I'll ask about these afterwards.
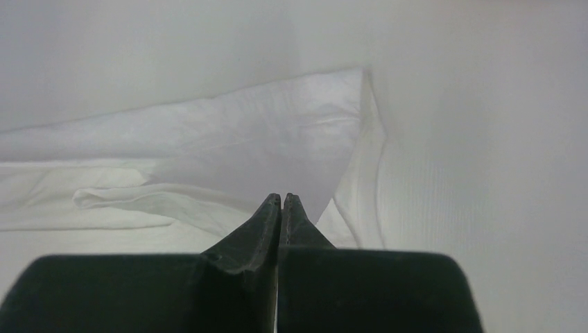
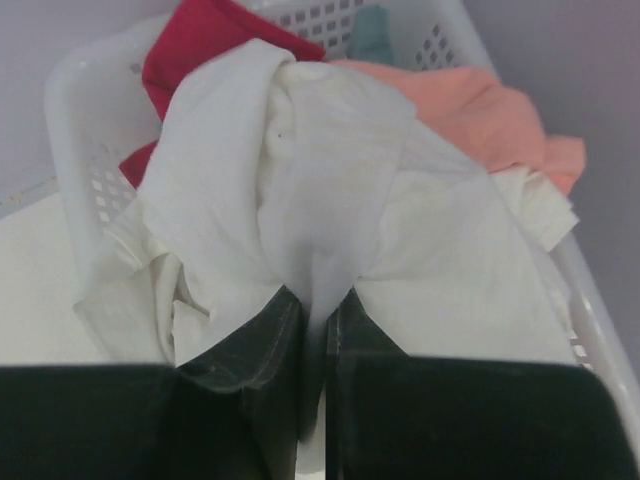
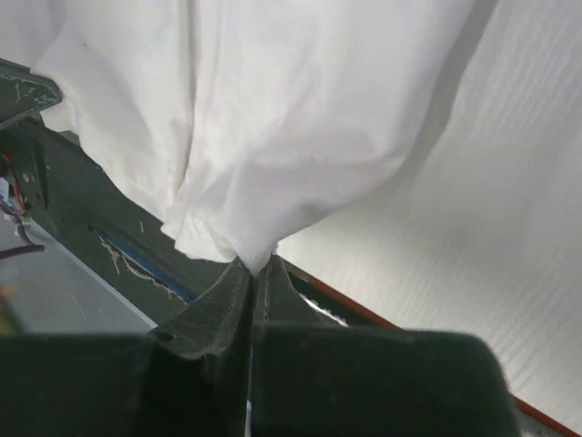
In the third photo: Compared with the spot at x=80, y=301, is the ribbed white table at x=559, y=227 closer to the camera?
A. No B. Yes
B. Yes
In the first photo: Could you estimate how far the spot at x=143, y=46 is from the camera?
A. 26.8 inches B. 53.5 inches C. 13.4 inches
C. 13.4 inches
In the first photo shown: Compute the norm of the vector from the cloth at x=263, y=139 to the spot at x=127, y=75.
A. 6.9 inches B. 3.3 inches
A. 6.9 inches
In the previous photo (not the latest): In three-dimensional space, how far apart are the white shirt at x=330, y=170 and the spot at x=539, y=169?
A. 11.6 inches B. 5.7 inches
B. 5.7 inches
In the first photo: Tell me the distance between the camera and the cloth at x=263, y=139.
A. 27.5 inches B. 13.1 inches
B. 13.1 inches
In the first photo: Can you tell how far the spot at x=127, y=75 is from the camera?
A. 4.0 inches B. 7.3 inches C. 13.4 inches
C. 13.4 inches
